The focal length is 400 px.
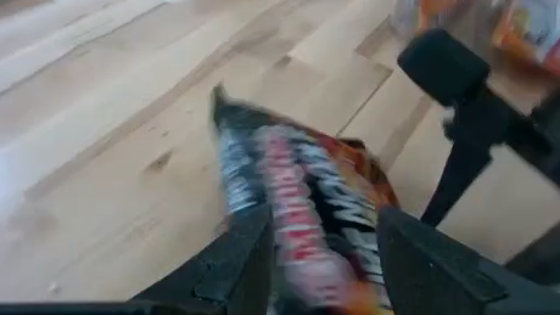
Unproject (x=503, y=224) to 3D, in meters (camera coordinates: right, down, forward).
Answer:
(0.143, 0.043, 0.248)

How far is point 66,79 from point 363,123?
23.4 centimetres

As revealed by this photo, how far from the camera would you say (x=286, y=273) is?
6.26 inches

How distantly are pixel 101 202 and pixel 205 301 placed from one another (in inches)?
8.12

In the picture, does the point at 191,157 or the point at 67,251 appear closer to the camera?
the point at 67,251

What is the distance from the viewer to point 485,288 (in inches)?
2.42

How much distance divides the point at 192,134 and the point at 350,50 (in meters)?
0.170

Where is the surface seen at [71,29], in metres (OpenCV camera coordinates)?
(-0.187, -0.115, 0.354)

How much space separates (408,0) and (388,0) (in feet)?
0.228

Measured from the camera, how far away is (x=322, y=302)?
15.3cm

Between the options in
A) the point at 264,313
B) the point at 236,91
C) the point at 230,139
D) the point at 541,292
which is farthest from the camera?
the point at 236,91

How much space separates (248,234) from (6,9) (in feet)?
1.334

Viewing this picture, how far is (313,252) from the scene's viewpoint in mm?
165

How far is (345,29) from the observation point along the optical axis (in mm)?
383

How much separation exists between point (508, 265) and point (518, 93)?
18.6cm

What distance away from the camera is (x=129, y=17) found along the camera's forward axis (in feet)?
1.221

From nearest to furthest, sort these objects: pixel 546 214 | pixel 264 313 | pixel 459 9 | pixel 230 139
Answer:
pixel 264 313 → pixel 230 139 → pixel 546 214 → pixel 459 9

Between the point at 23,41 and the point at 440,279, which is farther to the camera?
the point at 23,41

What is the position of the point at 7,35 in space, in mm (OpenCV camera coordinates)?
(-234, -105, 342)

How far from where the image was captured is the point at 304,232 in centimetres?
17.2

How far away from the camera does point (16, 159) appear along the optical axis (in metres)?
0.258

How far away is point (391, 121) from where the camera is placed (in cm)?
30.3

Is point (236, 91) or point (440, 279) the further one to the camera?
point (236, 91)
